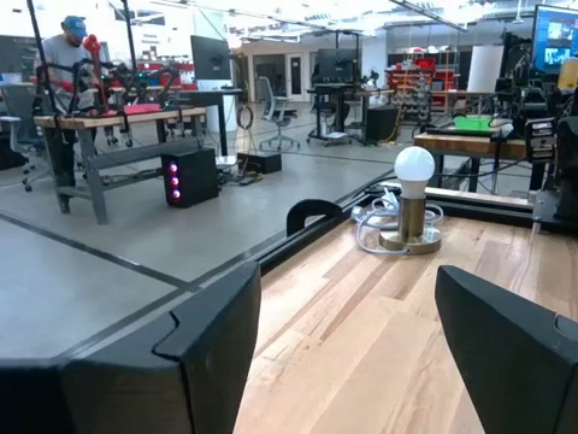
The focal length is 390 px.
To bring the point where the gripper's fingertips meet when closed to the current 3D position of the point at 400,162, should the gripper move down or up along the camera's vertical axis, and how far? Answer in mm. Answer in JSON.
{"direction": "up", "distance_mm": 102}

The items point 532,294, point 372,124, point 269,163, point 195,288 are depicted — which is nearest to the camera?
point 532,294

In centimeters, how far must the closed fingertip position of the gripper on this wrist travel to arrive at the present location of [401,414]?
24.7

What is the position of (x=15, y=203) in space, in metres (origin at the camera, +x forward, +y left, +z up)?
(3.609, 2.435, 0.123)

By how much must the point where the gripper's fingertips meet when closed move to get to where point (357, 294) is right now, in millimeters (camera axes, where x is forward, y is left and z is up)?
(368, -67, -76)

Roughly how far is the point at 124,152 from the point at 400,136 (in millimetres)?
3133

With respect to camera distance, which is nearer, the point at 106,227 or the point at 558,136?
the point at 558,136

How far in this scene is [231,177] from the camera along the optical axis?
4.00 meters

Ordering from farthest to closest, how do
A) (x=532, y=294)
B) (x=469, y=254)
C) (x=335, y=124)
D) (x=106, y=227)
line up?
(x=335, y=124) → (x=106, y=227) → (x=469, y=254) → (x=532, y=294)

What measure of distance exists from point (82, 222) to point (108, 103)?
0.94 m

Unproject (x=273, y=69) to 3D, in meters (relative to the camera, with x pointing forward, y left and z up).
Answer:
(5.004, 0.183, 1.881)

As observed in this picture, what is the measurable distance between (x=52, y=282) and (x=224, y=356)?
8.039 ft

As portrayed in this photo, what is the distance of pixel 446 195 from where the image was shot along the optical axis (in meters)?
0.78

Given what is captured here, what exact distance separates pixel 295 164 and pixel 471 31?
8.413 ft

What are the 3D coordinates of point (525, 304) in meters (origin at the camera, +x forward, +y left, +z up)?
(0.077, -0.049, -0.018)

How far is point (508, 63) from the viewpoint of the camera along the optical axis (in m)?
1.98

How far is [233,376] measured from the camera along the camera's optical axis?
8.2 centimetres

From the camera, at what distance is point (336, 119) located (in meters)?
4.84

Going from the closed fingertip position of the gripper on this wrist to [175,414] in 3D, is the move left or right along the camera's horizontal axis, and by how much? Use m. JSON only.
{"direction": "left", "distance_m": 0.033}

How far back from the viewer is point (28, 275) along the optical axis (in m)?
2.25

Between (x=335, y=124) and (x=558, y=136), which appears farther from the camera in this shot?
(x=335, y=124)

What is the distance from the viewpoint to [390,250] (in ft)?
1.93

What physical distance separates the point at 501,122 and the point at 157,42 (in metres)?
4.17

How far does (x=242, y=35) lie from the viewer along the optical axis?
190.74 inches

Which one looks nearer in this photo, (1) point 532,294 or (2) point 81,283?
(1) point 532,294

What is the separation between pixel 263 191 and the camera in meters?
3.64

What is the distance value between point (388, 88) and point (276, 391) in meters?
4.67
